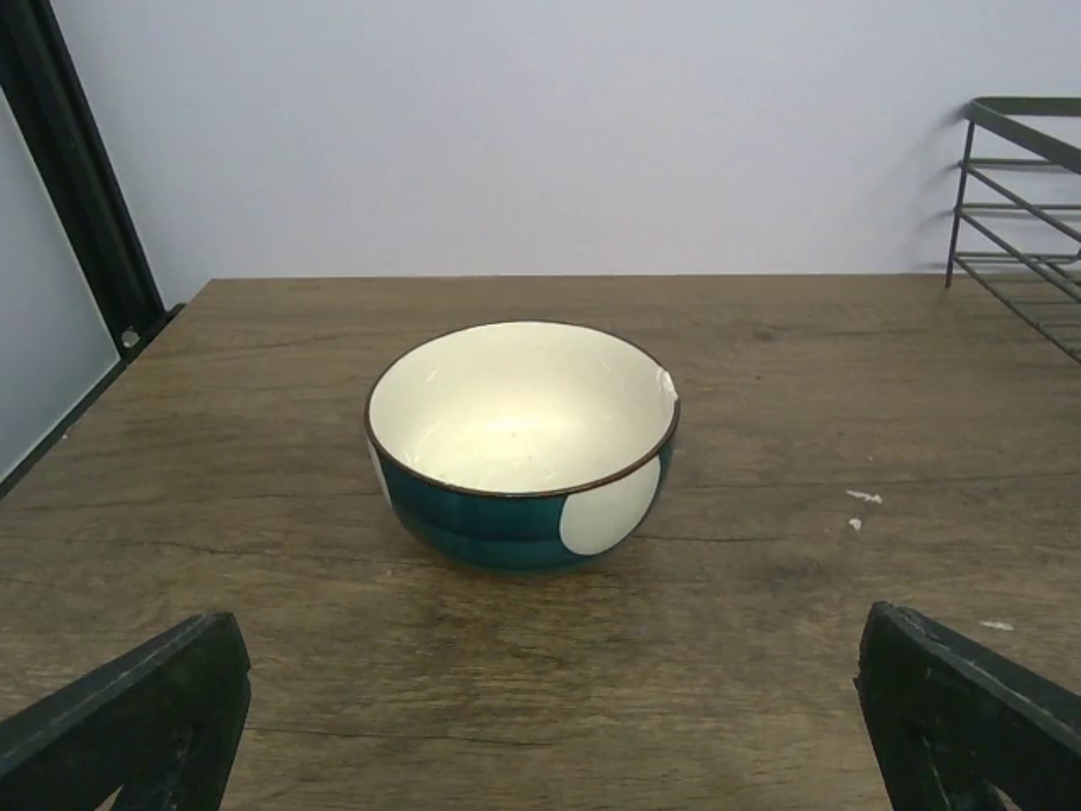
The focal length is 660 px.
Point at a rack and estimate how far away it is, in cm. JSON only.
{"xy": [1037, 286], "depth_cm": 46.2}
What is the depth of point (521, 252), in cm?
47.0
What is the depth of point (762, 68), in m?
0.401
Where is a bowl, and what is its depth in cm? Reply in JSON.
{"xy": [519, 435], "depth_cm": 28.9}
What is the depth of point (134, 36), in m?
0.387
